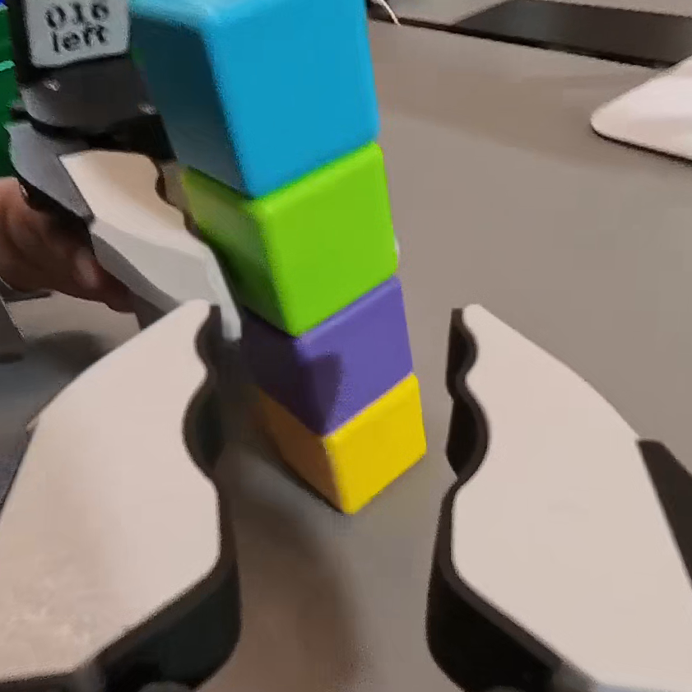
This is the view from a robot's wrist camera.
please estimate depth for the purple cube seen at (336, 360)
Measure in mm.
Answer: 195
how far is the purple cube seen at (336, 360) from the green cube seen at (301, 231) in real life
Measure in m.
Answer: 0.045
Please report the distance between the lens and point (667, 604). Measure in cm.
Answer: 7.1
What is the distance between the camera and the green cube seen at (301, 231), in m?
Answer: 0.166
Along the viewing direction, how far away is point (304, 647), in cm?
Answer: 20.4
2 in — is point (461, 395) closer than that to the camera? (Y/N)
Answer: N
